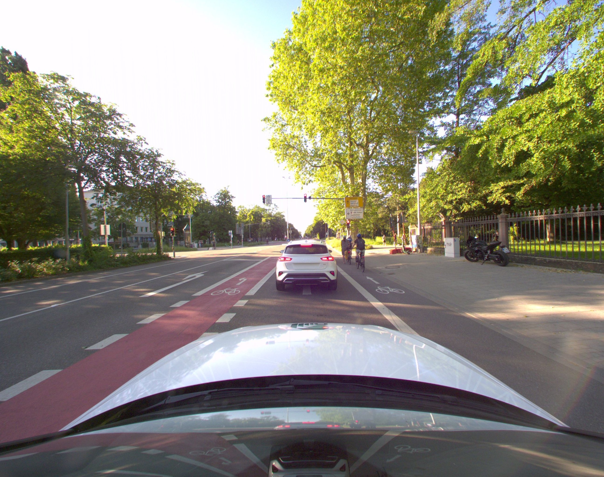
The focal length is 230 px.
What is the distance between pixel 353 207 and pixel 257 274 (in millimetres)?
15064

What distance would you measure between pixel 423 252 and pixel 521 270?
26.3 ft

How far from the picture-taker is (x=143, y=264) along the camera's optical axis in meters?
17.3

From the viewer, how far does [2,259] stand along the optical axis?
14.2 m

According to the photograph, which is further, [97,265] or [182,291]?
[97,265]

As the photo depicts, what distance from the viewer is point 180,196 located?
1937cm

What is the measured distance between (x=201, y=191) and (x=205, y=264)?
37.5ft

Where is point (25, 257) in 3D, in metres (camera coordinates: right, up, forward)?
(-19.07, -1.38, 15.34)

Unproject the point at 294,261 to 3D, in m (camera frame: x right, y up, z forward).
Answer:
(-0.31, -0.67, 6.19)

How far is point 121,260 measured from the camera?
16175mm

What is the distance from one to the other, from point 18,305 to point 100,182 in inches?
454

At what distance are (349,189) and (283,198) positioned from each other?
6.88m

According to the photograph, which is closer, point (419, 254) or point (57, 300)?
point (57, 300)

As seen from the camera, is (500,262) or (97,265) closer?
(500,262)

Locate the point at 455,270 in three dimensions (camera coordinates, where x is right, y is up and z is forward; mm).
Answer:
(5654, -1253, 8568)

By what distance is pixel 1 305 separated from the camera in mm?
5948

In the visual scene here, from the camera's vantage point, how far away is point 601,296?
4.71 m

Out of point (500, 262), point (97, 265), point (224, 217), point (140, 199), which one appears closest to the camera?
point (500, 262)

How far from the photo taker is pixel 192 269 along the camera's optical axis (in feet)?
38.6

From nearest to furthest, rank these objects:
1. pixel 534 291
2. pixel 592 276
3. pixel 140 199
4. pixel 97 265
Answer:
1. pixel 534 291
2. pixel 592 276
3. pixel 97 265
4. pixel 140 199

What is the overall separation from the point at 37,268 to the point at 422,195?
23.5 m

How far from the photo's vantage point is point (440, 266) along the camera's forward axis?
9.78 meters

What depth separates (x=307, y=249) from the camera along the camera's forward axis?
6.33m
